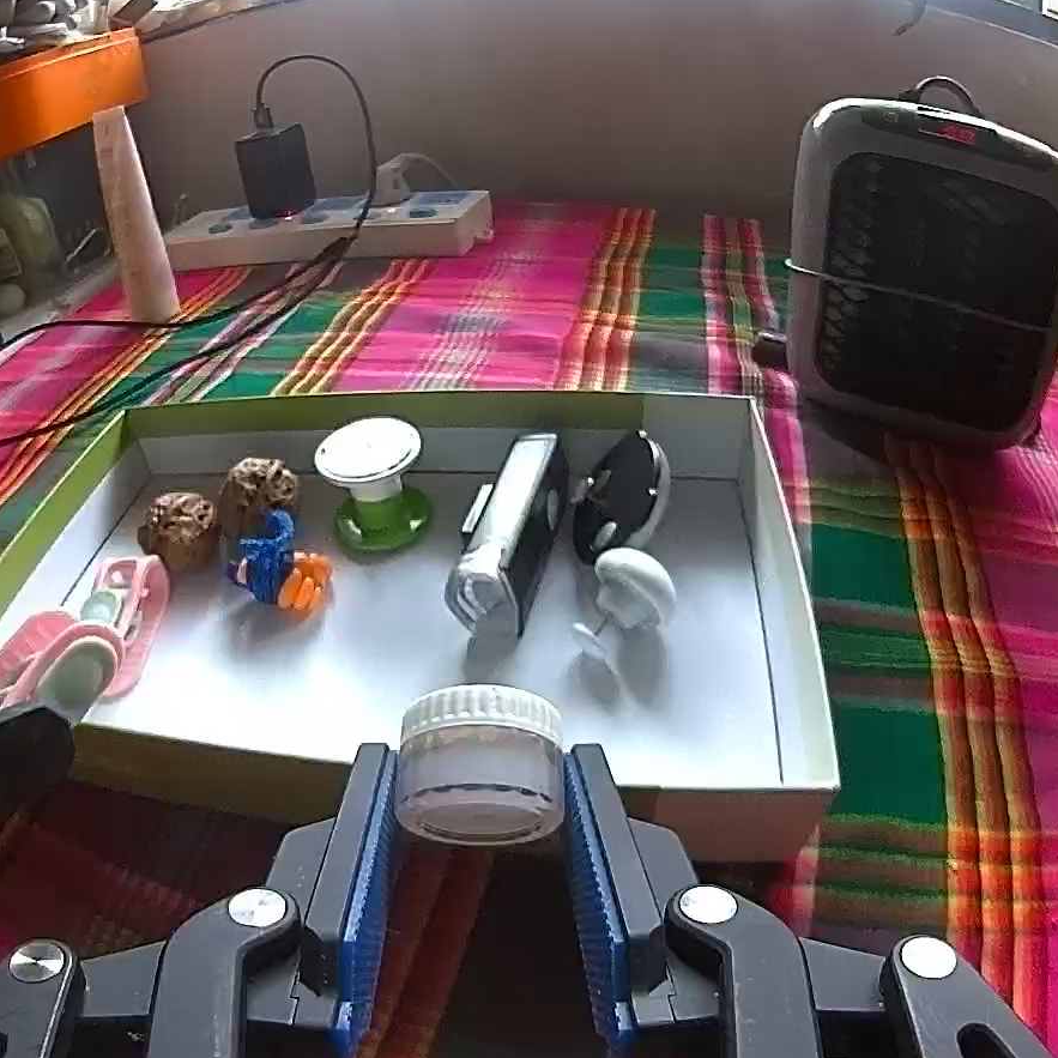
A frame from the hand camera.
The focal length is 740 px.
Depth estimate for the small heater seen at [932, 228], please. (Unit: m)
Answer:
0.204 m
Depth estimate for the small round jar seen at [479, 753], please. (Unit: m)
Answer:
0.108 m
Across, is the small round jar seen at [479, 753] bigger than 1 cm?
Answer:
Yes
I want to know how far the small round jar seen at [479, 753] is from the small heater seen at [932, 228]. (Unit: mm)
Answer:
242 mm
